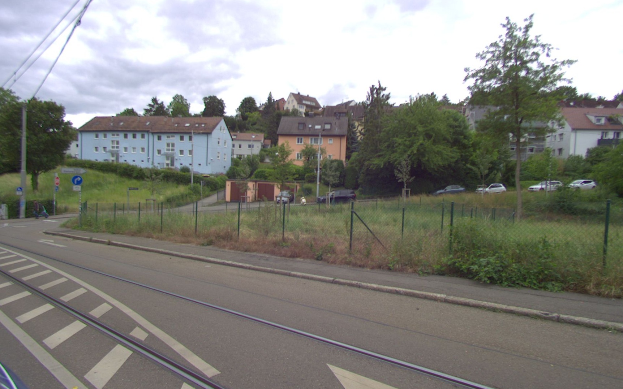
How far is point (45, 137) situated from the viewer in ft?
152

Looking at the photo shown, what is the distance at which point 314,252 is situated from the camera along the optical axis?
9852 mm

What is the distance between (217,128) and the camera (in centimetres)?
7062

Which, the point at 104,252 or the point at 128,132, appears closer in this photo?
the point at 104,252

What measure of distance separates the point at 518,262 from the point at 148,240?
13.1 m

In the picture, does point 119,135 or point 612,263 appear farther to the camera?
point 119,135

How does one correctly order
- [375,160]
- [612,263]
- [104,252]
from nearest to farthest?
[612,263] < [104,252] < [375,160]

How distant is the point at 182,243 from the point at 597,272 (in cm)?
1201

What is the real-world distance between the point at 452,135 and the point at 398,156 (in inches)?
462

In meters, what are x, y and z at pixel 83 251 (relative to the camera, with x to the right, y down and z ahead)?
(-7.63, 1.86, 11.68)

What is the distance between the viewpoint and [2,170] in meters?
68.8

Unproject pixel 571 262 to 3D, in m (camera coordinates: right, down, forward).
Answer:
(4.77, 1.22, 6.84)

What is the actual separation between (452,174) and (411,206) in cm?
1938

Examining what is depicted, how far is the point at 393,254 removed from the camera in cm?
891

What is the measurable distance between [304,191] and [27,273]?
3864 cm

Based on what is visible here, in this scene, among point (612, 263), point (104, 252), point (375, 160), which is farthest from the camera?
point (375, 160)

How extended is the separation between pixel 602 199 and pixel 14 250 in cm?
3899

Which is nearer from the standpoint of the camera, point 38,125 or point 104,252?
point 104,252

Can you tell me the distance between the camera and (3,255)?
10.7m

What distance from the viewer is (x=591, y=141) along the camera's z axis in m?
68.1

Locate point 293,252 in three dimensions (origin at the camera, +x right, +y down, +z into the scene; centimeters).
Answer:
(-50, 156, 998)

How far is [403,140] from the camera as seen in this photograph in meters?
41.2

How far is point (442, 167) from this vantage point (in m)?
45.8
